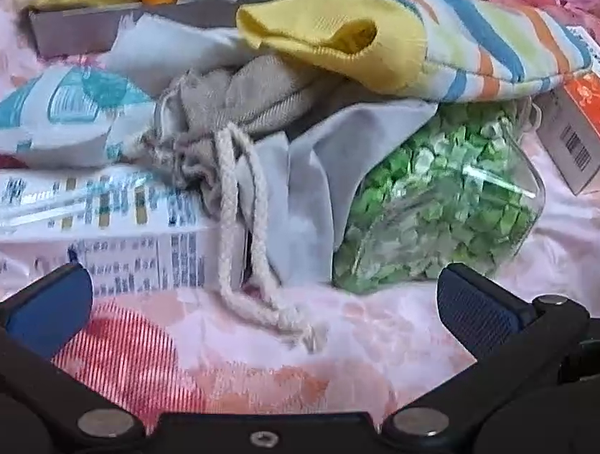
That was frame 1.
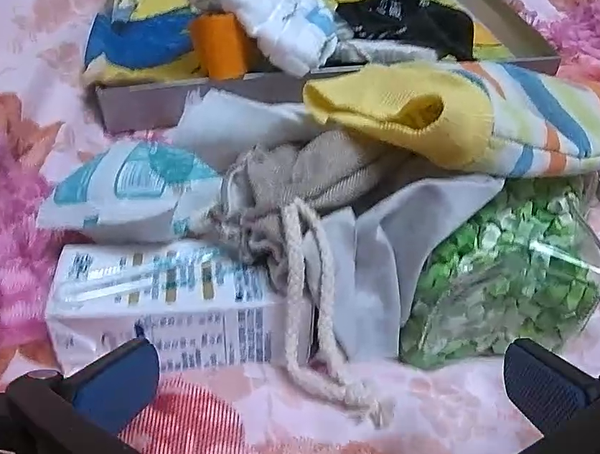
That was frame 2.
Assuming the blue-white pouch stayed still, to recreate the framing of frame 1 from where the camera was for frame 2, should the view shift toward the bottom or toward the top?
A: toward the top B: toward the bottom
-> B
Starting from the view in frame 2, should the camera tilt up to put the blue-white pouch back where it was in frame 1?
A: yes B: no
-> B
